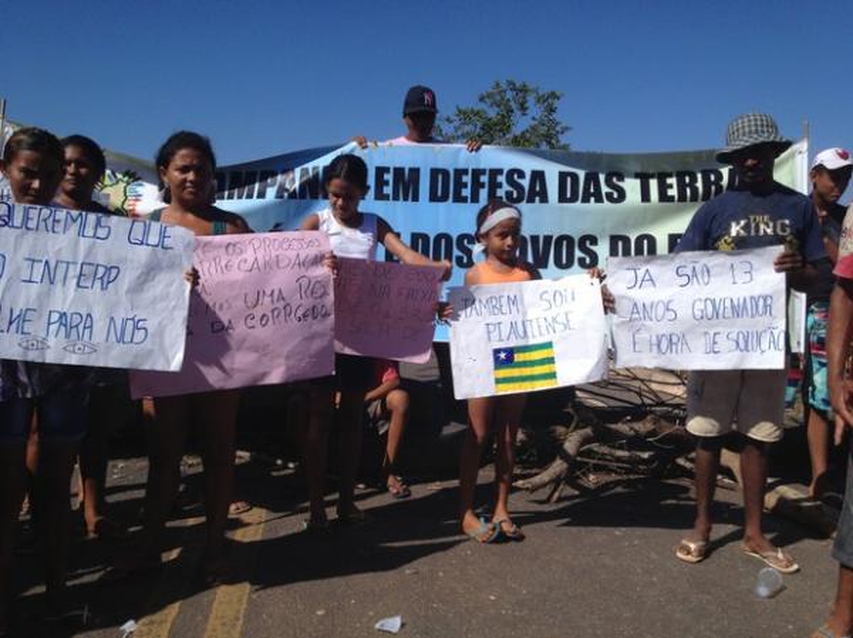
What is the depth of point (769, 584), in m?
3.229
